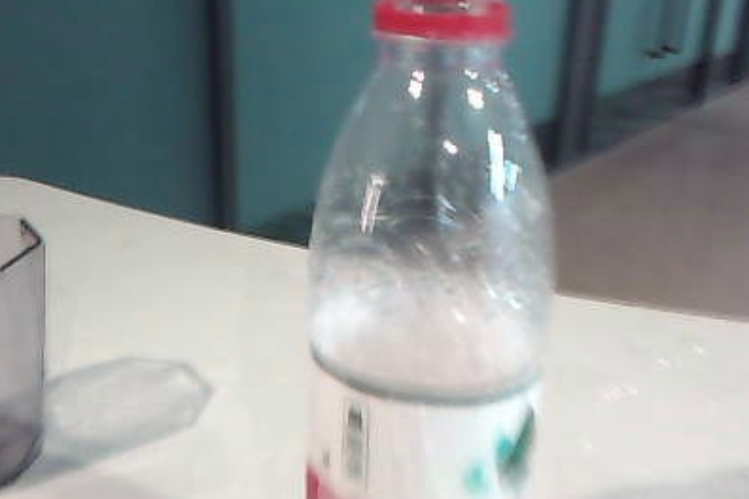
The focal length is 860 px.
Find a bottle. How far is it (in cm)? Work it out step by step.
Position in the image: (430, 229)
Endpoints: (310, 311), (545, 313)
Apparent size = √((545 − 310)² + (313 − 311)²) = 235 px
Physical size ≈ 6.0 cm
Depth = focal length × physical size / apparent size = 860 × 6.0 / 235 = 22.0 cm
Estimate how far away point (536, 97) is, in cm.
340.0
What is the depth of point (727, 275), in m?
2.697
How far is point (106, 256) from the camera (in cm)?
61.6
